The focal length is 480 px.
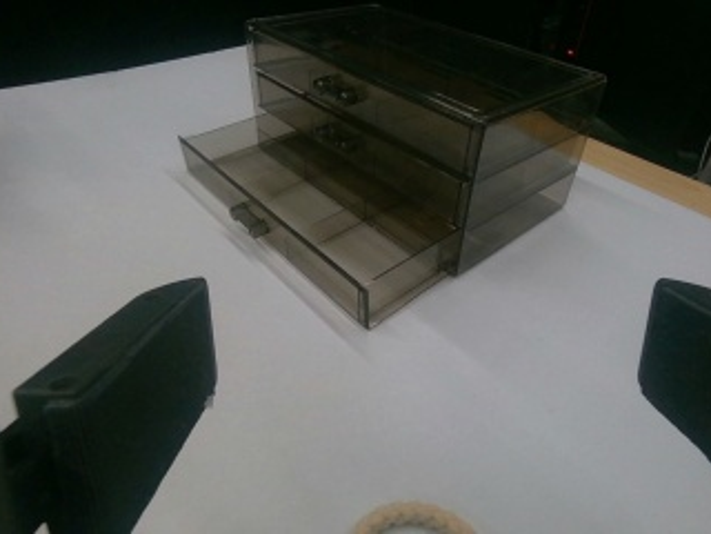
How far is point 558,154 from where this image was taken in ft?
1.040

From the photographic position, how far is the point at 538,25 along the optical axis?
186.5 cm

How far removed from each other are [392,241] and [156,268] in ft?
0.504

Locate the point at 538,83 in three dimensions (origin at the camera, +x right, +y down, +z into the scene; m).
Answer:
(0.129, -0.129, 0.333)

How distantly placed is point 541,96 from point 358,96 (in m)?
0.111

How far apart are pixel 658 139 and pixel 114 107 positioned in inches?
73.02

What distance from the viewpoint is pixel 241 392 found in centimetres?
24.0

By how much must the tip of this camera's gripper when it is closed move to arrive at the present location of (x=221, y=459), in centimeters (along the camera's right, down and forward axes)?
(-7.2, 7.8, 10.1)

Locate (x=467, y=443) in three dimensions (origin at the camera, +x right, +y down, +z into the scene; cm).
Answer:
(5.2, 8.1, 22.0)

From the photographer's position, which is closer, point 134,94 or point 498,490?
point 498,490

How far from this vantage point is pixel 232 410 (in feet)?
0.762

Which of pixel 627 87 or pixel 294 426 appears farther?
pixel 627 87

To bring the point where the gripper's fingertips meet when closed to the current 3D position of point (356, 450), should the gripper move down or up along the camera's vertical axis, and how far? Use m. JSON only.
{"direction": "down", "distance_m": 0.076}

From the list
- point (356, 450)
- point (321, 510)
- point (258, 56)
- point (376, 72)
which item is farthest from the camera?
point (258, 56)

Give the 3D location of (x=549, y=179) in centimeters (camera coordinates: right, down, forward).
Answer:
(13.5, -6.1, 32.8)

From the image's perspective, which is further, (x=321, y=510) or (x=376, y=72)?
(x=376, y=72)

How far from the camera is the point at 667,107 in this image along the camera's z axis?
1.657 m

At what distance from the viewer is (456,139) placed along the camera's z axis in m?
0.258

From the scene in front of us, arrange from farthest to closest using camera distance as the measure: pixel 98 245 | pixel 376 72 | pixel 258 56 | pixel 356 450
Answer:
pixel 258 56
pixel 98 245
pixel 376 72
pixel 356 450

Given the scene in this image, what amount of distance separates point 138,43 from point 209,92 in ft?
0.537

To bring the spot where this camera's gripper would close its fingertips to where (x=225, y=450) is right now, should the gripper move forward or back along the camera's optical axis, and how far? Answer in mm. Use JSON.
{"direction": "forward", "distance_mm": 104}

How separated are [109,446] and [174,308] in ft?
0.074

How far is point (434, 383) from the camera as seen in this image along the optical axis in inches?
9.67

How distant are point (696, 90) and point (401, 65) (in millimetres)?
1637

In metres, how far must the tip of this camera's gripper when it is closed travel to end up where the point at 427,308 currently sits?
0.179

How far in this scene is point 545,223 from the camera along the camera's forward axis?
14.09 inches

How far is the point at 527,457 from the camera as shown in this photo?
0.705ft
